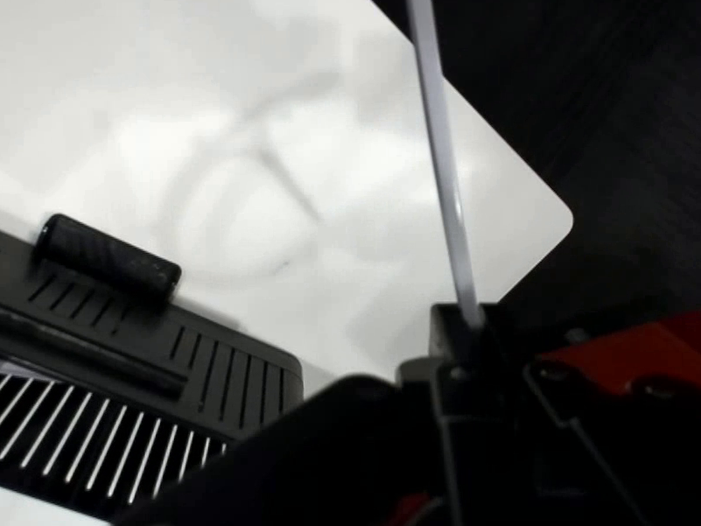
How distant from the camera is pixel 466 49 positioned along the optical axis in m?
1.000

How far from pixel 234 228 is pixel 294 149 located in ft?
0.186

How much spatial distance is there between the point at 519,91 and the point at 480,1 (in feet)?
0.493

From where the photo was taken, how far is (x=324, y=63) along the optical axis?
1.120 ft

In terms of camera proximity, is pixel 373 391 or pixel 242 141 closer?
pixel 373 391

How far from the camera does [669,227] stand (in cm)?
113.5

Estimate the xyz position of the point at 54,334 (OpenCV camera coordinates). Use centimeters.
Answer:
(-12.7, 3.1, 27.5)

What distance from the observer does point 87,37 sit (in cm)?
32.6

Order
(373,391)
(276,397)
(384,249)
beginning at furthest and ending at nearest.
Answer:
(384,249) > (276,397) > (373,391)

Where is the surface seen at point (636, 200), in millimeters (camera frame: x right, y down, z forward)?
(494, -107, 1112)

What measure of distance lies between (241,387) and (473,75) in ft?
2.687

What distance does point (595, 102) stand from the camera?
1048 mm

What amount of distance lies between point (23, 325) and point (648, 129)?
1.051 meters

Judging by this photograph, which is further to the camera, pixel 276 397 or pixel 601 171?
pixel 601 171

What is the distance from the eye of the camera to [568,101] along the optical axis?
1.043 metres

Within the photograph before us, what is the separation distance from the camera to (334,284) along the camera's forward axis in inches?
15.09

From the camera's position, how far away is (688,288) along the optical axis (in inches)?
46.40

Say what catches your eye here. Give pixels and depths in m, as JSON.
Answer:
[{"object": "fork", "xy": [441, 136], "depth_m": 0.158}, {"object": "rack", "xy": [241, 389], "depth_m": 0.317}]
